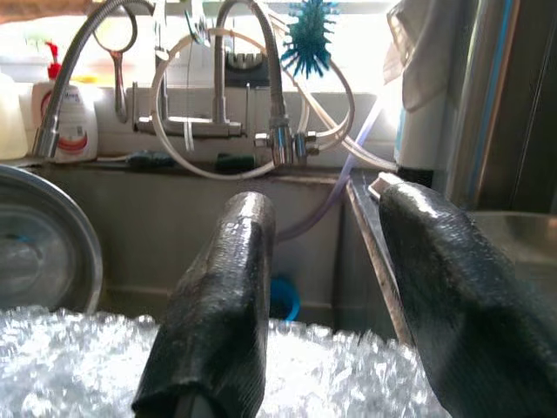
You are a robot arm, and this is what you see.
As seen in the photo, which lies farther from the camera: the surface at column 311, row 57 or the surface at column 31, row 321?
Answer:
surface at column 311, row 57
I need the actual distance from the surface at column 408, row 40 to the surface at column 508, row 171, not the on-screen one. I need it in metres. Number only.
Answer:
0.201
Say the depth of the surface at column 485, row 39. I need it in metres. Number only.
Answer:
0.300
